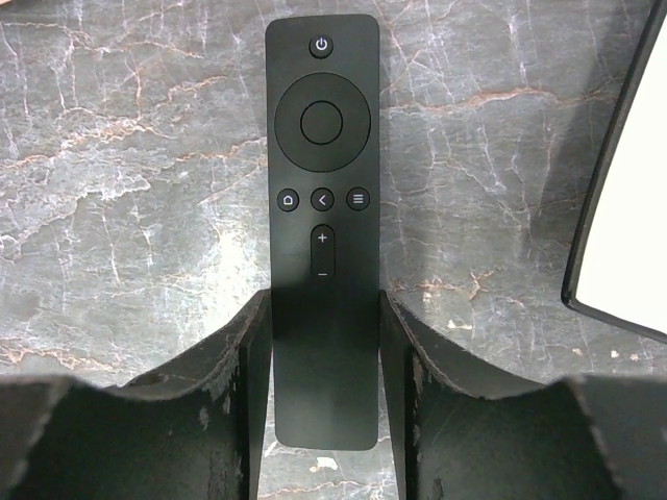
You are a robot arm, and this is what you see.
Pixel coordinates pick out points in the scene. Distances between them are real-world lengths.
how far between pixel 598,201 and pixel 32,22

0.207 meters

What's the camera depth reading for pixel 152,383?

0.071 meters

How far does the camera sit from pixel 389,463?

0.160 meters

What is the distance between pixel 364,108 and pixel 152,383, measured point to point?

0.103 meters

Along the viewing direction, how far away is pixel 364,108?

0.134 meters

